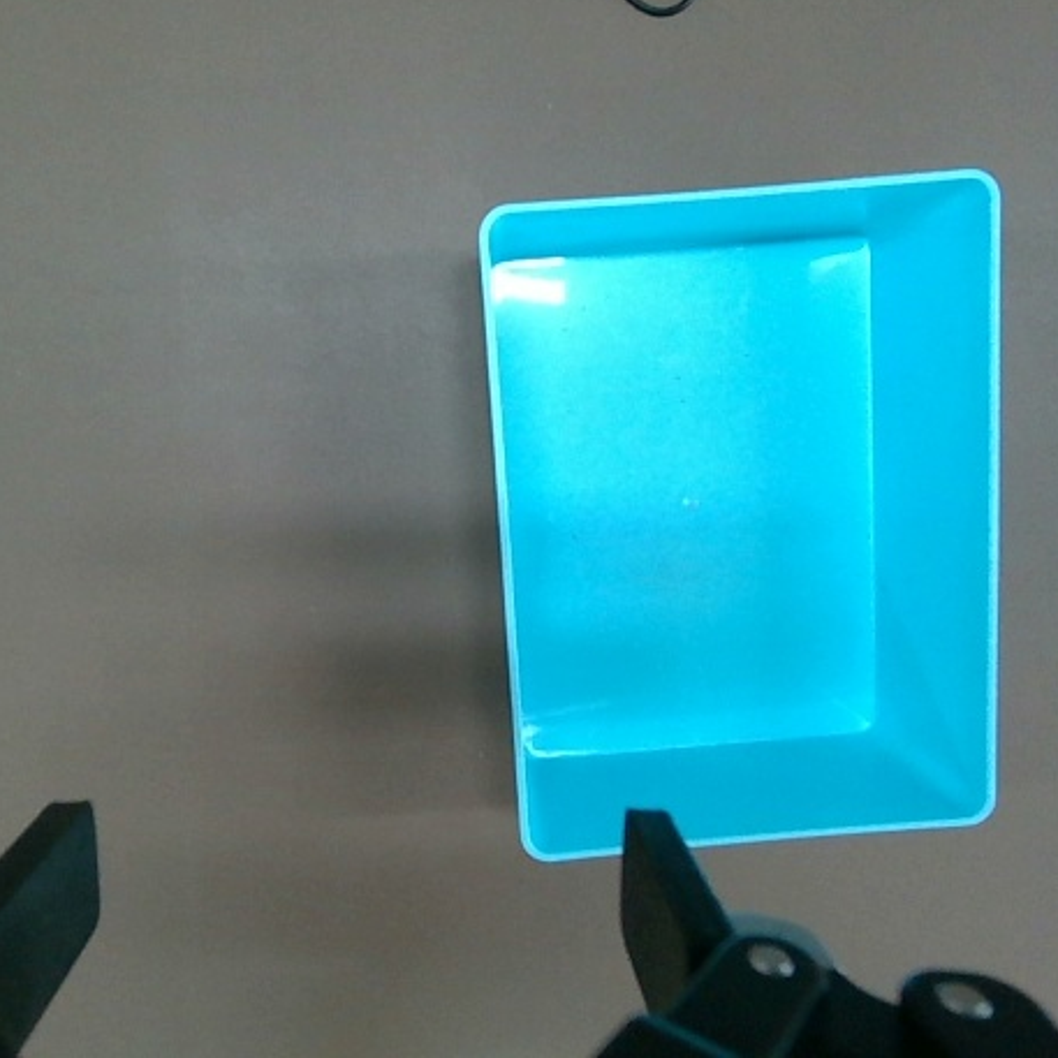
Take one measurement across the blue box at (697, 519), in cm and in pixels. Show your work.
True size ≈ 25.3 cm
Edges: (500, 533), (996, 498)
Size in pixels = √((996 − 500)² + (533 − 498)²) = 497 px
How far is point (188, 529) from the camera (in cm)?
52.5
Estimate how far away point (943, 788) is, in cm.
47.8
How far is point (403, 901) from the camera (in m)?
0.552
